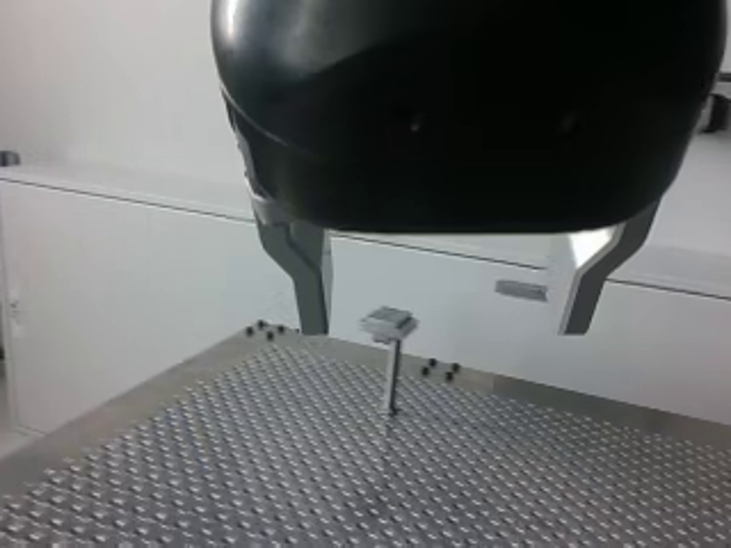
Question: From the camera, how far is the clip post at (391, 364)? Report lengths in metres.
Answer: Approximately 0.697 m

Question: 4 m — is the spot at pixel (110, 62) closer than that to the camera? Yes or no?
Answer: Yes

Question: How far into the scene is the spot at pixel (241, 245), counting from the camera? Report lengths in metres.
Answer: Approximately 1.474 m

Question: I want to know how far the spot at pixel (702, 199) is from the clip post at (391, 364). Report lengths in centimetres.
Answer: Approximately 93.0 cm

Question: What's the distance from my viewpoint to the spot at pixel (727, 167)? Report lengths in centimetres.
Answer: Approximately 131.0 cm

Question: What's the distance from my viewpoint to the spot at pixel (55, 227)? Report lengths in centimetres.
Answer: Approximately 167.0 cm

